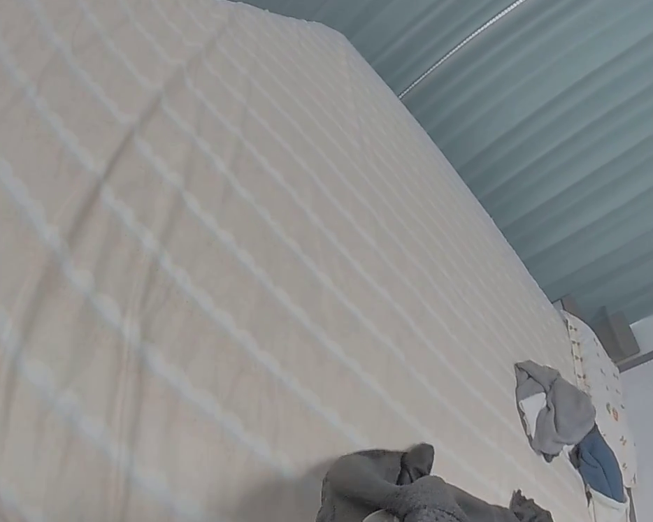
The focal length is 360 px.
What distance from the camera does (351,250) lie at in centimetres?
54.2

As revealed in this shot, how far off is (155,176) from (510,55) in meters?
1.510

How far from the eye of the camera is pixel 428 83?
1491 millimetres

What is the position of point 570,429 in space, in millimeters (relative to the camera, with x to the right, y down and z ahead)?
(496, 337, 579)

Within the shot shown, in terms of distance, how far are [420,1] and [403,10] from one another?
80 mm

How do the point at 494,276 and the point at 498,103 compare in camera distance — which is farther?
the point at 498,103

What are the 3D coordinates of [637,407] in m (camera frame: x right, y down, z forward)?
(1.344, 0.599, 1.115)

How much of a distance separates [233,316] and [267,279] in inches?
2.68

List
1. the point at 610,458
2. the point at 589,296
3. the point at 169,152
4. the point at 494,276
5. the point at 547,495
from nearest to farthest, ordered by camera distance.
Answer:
the point at 169,152, the point at 547,495, the point at 610,458, the point at 494,276, the point at 589,296

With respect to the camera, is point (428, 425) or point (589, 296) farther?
point (589, 296)

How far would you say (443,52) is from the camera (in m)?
1.409

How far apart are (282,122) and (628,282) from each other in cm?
190.5

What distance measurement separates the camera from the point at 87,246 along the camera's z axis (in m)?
0.290

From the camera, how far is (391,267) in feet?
1.938

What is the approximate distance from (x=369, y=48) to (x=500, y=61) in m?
0.561

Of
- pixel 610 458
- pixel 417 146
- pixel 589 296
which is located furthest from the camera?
pixel 589 296

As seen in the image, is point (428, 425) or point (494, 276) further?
point (494, 276)

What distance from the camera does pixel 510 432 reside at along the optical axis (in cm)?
56.6

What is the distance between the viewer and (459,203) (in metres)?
1.121

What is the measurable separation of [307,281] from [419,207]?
484 millimetres

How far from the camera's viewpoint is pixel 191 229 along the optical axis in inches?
14.66

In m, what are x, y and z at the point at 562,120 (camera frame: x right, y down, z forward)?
(0.966, -0.648, 1.323)

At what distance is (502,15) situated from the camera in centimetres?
124.4
